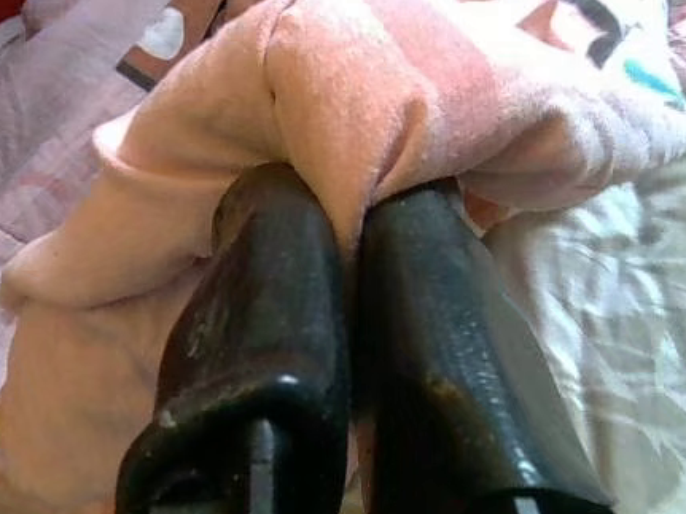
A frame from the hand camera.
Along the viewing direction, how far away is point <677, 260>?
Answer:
34.1 centimeters
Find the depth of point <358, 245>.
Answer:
7.1 centimeters
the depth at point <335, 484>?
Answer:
7.7 centimeters
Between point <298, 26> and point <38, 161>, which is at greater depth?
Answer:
Point <38, 161>
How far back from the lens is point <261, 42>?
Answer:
8.0 centimeters
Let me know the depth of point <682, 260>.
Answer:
34.0 centimeters
